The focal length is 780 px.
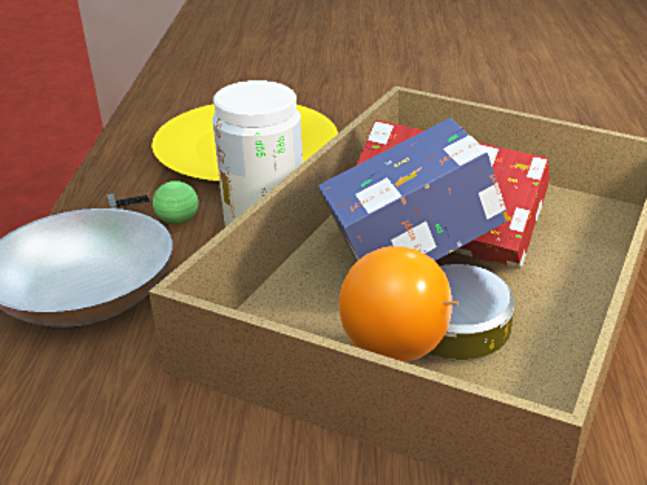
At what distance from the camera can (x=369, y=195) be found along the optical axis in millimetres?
601

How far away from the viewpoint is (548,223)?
742mm

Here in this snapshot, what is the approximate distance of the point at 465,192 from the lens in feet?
1.963

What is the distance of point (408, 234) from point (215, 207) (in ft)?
0.831

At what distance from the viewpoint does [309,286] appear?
67.5cm

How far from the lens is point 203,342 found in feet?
1.840

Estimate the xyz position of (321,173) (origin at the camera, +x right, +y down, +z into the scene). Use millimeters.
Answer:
(-1, -63, 727)

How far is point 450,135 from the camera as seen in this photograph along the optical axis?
0.621m

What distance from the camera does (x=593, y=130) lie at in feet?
2.456

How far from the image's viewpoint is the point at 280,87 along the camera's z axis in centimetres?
70.3

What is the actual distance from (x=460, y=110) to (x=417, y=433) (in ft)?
1.353

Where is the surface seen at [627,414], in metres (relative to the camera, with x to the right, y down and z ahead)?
(0.216, 0.124, 0.538)

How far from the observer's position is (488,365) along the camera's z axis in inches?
22.99

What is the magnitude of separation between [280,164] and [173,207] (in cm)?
11.5

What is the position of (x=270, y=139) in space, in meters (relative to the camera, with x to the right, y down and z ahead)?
(-0.043, -0.086, 0.674)

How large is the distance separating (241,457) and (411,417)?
0.115 m
